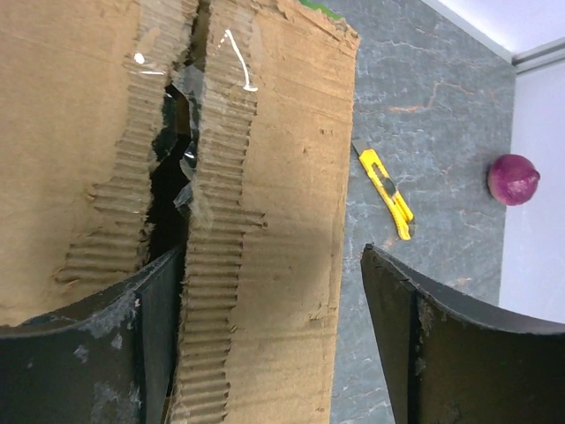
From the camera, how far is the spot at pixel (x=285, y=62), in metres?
I'd estimate 0.149 metres.
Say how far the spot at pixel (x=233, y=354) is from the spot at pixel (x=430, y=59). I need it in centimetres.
Somewhere around 48.5 centimetres.
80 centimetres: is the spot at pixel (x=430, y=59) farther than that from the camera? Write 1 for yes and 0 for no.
0
